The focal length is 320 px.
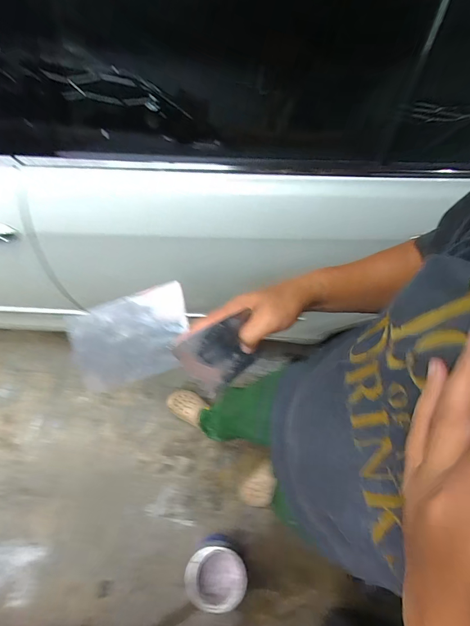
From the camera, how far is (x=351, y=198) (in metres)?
0.650

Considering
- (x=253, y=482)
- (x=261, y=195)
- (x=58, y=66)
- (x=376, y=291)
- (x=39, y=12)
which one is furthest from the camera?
(x=253, y=482)

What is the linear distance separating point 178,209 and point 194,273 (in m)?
0.196

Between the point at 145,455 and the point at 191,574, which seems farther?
the point at 145,455

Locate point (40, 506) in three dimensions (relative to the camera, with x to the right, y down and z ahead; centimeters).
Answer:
(-76.0, 75.4, 126.7)

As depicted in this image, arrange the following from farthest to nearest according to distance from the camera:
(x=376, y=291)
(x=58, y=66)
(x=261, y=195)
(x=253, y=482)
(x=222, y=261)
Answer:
(x=253, y=482)
(x=58, y=66)
(x=222, y=261)
(x=261, y=195)
(x=376, y=291)

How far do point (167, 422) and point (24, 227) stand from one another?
0.960 meters

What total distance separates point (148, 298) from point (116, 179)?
392 millimetres

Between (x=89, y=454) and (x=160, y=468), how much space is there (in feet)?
0.989

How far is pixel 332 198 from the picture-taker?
0.649m

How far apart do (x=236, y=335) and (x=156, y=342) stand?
3.70 inches

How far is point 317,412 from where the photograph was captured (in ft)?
1.324

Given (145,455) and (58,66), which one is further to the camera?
(145,455)

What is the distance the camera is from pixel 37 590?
3.775ft

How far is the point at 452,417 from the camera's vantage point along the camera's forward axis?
0.177m

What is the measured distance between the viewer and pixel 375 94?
1.002 meters

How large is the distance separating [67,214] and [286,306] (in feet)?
1.862

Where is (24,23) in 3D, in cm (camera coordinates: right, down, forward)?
(-60.6, -83.2, 93.5)

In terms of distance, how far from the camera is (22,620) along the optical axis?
1114 mm

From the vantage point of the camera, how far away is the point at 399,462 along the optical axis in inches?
9.95

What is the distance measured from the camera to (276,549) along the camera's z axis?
1.233 meters

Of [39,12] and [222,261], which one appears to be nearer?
[222,261]

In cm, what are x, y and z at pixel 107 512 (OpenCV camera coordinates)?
(-49.5, 77.4, 126.1)
